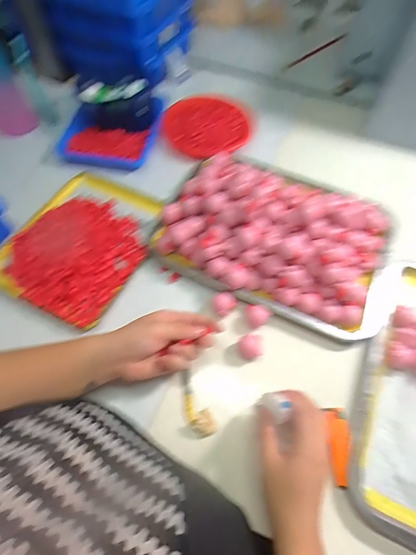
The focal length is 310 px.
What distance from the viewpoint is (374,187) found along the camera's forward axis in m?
0.678

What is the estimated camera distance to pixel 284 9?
838mm

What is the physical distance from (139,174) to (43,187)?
298mm

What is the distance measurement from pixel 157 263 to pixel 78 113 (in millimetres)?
357

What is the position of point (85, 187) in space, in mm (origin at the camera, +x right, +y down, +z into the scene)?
(-222, -164, 567)

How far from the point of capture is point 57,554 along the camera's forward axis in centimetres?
18.1

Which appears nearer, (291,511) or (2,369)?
(291,511)

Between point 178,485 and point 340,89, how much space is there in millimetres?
833

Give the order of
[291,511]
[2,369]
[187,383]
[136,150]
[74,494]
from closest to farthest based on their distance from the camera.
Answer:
[74,494] < [291,511] < [2,369] < [187,383] < [136,150]

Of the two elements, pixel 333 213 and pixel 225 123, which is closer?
pixel 333 213

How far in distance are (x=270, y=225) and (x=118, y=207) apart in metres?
0.264

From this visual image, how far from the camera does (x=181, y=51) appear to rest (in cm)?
70.7

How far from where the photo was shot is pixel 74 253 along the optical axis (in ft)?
1.538

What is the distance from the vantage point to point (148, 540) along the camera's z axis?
21.8 cm

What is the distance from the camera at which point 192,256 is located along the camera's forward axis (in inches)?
18.33

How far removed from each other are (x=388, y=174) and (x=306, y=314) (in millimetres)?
434

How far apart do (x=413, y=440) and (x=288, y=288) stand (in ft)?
0.760

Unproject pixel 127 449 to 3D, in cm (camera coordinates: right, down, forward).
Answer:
(-7.4, 15.7, 28.6)

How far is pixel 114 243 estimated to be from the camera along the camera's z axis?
494 millimetres

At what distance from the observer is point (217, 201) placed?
472 millimetres

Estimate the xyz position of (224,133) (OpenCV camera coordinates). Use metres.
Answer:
(0.033, -0.286, 0.619)

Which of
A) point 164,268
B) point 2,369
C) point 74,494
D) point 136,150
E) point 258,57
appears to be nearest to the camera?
point 74,494

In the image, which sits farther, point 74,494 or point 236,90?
point 236,90
